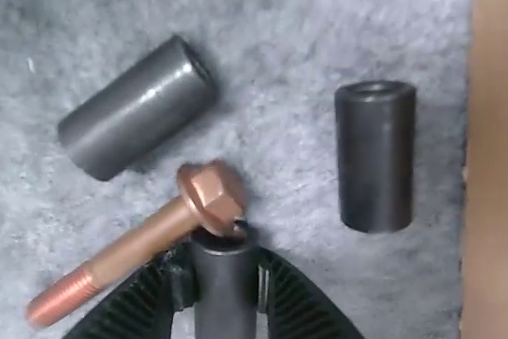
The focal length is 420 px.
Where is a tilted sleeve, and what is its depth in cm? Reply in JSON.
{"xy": [135, 109], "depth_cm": 8.9}
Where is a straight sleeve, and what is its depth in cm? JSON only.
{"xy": [375, 157], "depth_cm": 9.5}
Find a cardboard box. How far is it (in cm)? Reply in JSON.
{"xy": [500, 184], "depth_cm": 9.7}
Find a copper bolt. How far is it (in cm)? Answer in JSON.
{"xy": [135, 244], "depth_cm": 10.9}
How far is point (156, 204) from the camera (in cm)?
11.5
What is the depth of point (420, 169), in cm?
11.4
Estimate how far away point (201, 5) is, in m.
0.095
